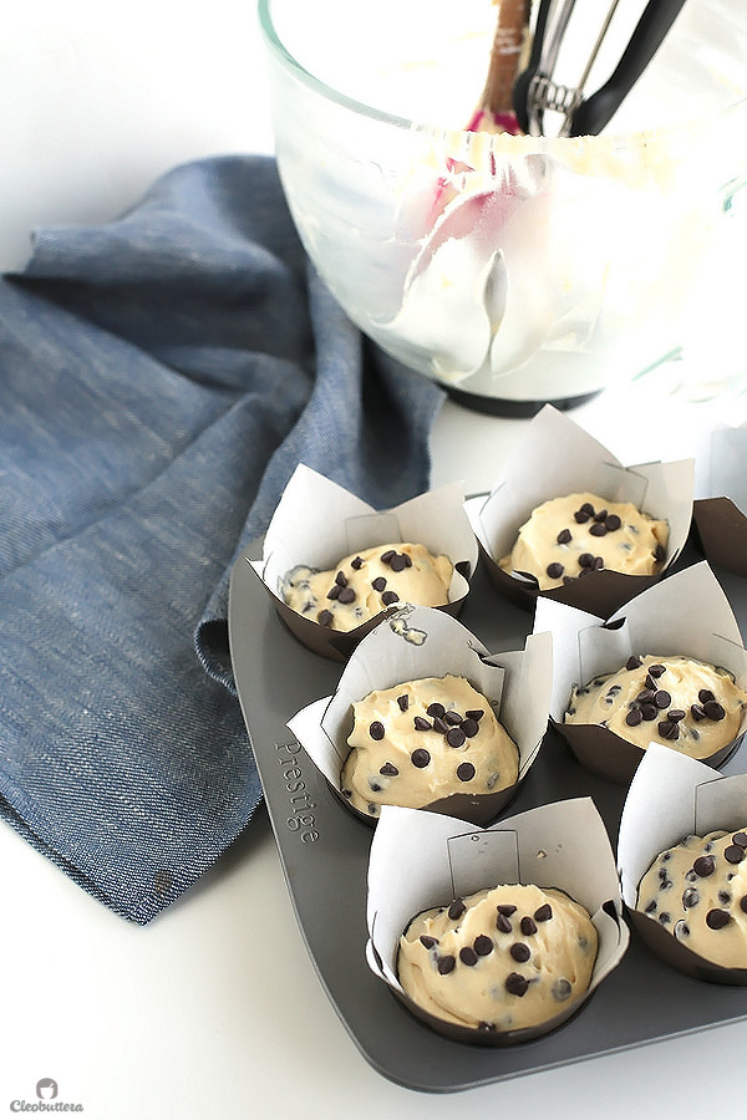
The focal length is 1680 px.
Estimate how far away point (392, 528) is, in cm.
68.6
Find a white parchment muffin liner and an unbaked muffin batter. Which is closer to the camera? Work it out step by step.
White parchment muffin liner: at (435, 658), depth ≈ 62.2 cm
Unbaked muffin batter: at (499, 956), depth ≈ 54.1 cm
Comparison: 54.1 < 62.2
Answer: unbaked muffin batter
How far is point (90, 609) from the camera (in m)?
0.721
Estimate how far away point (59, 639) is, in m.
0.707
